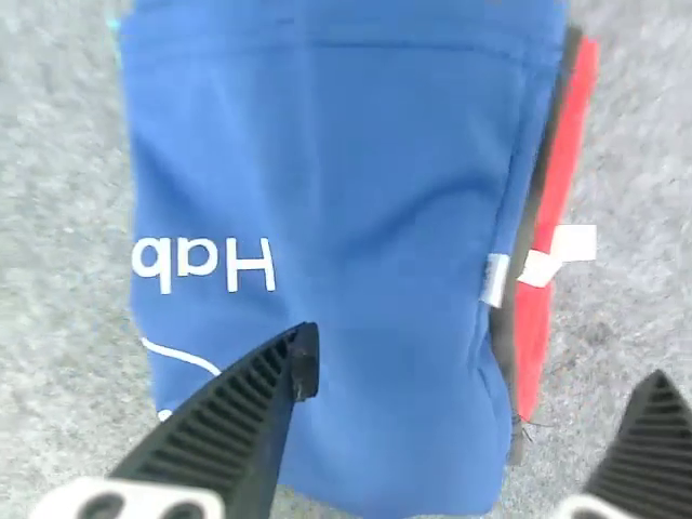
The distance between the lens and the spot at (336,118) is 0.162m.
The photo places the spot at (27,490) at a depth of 0.272m.
From the viewpoint of this photo, the spot at (35,22) is 0.217m away.
Comparing how far the spot at (74,156) and the spot at (197,291) are from the camera, the nearer is the spot at (197,291).
Between the spot at (247,399) and the spot at (308,391), the one that comes first in depth is the spot at (247,399).
